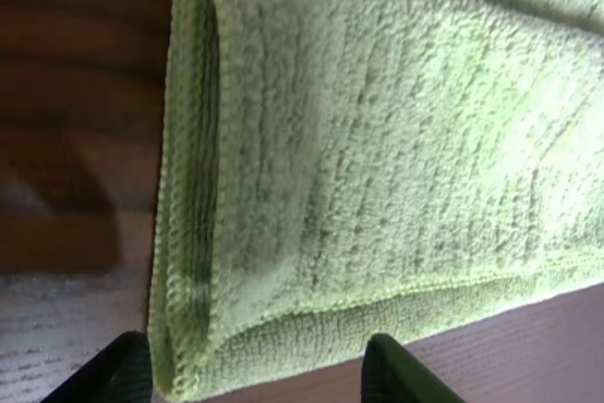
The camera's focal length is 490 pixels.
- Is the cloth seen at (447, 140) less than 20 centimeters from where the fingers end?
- Yep.
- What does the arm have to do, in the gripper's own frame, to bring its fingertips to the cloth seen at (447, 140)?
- Right 5.4 centimeters, then up 2.5 centimeters, then forward 5.4 centimeters.
